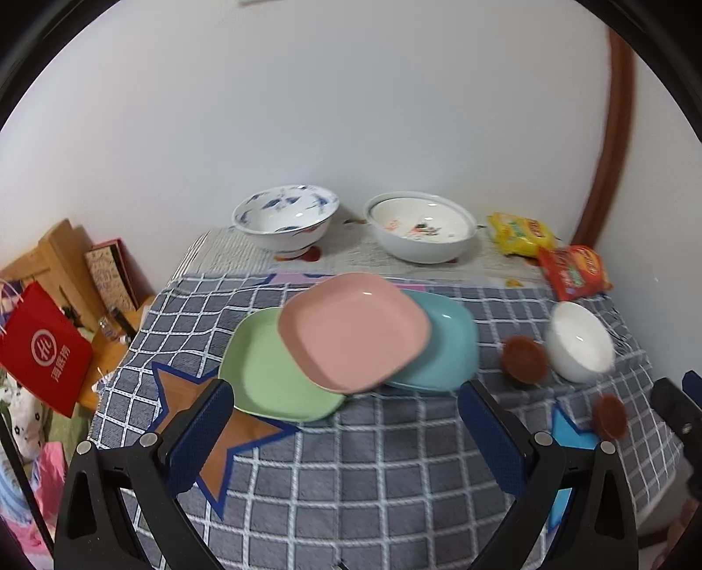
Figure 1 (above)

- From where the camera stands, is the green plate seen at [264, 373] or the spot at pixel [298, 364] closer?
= spot at pixel [298, 364]
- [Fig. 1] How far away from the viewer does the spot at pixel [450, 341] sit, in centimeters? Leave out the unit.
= 32.1
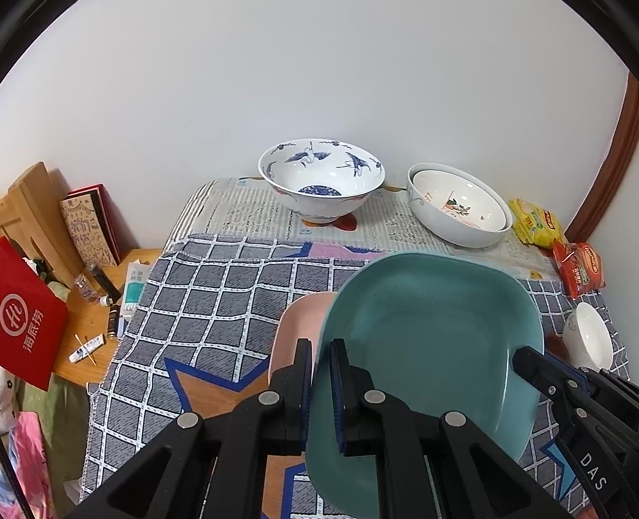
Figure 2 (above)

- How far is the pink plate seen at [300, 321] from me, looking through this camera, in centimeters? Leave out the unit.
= 25.7
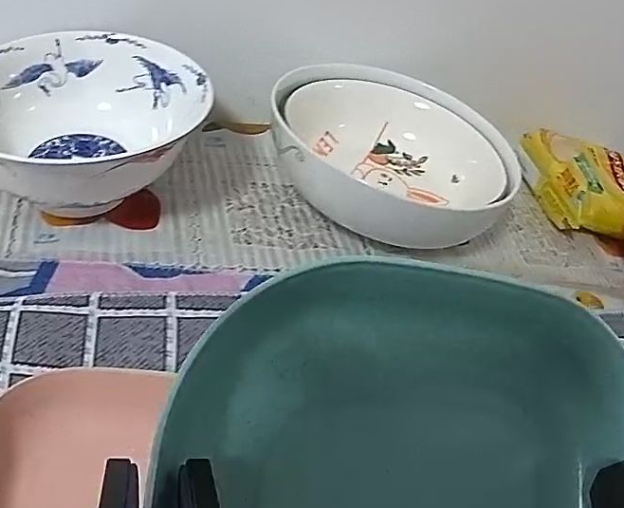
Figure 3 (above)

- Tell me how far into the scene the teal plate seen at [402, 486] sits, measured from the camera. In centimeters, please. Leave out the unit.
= 14.4
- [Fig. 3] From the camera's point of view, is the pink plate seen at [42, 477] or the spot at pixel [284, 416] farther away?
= pink plate seen at [42, 477]
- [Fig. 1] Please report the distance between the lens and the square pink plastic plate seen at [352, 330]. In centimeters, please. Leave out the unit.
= 30.3
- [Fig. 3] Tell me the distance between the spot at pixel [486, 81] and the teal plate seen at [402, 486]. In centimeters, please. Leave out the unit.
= 48.7
